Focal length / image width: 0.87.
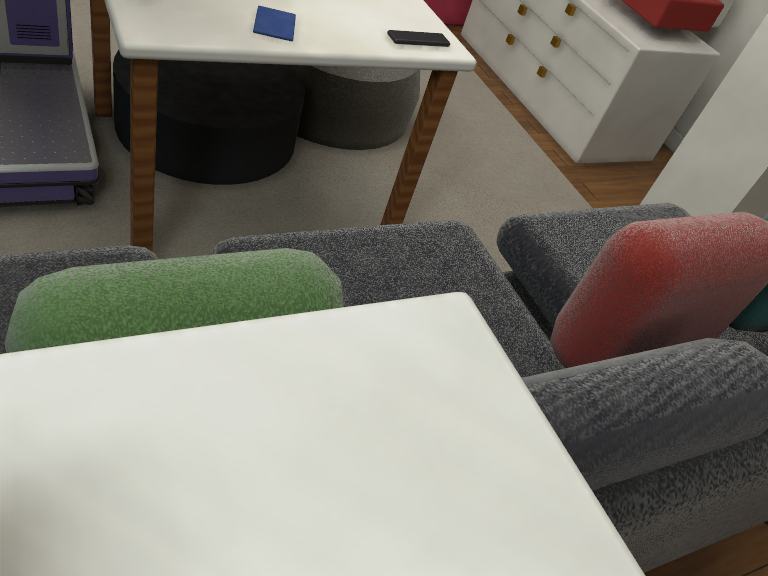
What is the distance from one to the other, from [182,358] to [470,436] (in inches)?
6.82

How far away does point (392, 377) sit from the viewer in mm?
412

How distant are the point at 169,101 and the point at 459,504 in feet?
7.161

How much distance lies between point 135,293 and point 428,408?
1.070 ft

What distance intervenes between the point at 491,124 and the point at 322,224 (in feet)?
4.123

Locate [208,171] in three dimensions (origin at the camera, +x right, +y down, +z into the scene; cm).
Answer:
(-61.5, -40.9, 235.2)

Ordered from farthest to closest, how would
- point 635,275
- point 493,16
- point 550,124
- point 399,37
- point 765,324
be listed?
point 493,16
point 550,124
point 399,37
point 765,324
point 635,275

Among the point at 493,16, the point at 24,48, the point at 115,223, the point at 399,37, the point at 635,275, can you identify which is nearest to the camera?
the point at 635,275

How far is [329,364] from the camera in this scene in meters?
0.407

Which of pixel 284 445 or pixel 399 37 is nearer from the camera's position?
pixel 284 445

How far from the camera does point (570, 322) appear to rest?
103.7cm

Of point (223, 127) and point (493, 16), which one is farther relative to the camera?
point (493, 16)

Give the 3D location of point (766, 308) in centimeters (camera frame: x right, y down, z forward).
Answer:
(65.6, 3.5, 114.9)

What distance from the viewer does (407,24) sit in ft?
6.327

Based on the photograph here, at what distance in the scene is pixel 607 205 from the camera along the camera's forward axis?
9.982 ft

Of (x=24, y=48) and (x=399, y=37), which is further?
(x=24, y=48)

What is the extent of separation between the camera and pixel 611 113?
10.019ft

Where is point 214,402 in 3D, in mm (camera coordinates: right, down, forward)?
(-93, 63, 368)

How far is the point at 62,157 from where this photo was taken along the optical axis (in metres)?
2.039

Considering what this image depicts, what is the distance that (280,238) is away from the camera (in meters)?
1.358

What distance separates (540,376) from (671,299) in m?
0.264

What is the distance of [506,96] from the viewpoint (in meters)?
3.548

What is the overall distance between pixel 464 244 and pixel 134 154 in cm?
87.9
